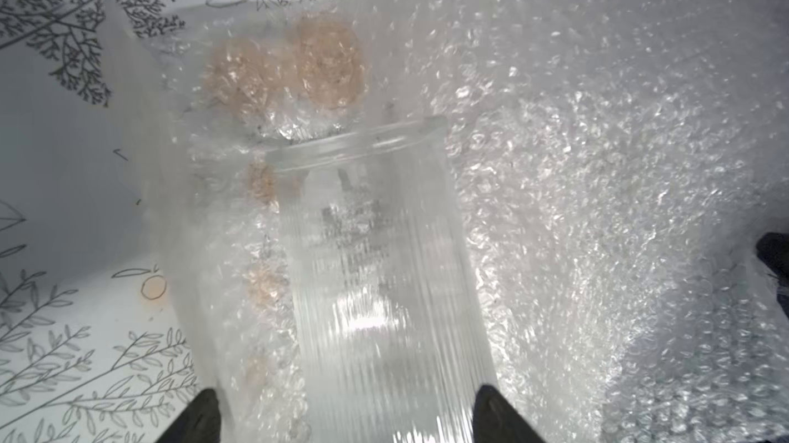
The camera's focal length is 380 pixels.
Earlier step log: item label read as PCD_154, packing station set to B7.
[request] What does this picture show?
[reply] A clear, ribbed container with a rim lies on a sheet of bubble wrap, over a white surface printed with dark plant drawings, with dark gripper tips at the bottom edge.
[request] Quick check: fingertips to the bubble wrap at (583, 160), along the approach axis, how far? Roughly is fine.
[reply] 10 cm in the pointing direction.
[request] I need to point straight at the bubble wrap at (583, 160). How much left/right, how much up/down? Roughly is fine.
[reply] 12 cm right and 2 cm up should do it.
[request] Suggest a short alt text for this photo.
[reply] Clear ribbed container on bubble wrap
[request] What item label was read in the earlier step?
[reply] PCD_154
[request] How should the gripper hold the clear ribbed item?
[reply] Gently, by its sides, without squeezing hard
